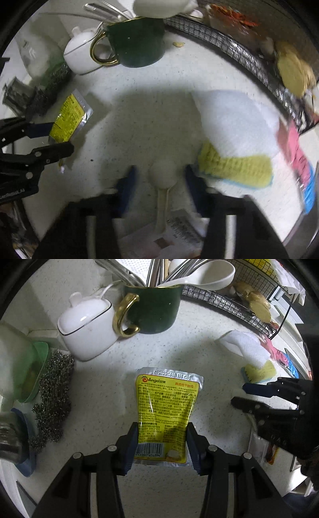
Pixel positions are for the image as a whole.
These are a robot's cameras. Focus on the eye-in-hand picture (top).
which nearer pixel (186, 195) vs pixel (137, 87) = pixel (186, 195)
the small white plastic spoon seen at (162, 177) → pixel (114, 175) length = 63 millimeters
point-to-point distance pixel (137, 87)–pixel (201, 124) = 113 millimeters
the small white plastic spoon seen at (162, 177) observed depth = 136 millimeters
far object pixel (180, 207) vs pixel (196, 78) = pixel (196, 78)
